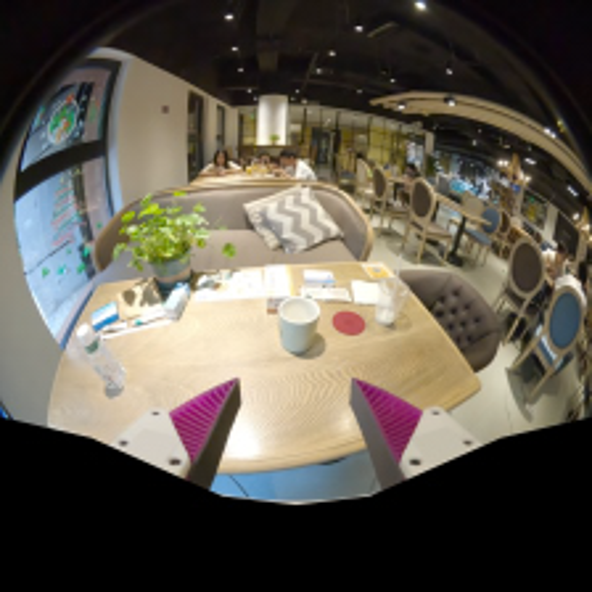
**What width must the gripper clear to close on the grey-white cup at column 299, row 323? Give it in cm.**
about 7.5 centimeters

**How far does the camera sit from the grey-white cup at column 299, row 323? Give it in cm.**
about 44.4 centimeters

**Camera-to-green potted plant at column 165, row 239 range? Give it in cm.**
about 53.8 centimeters

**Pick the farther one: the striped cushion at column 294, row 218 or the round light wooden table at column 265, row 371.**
the striped cushion

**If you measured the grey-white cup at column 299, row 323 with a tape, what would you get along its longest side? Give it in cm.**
about 12.8 centimeters

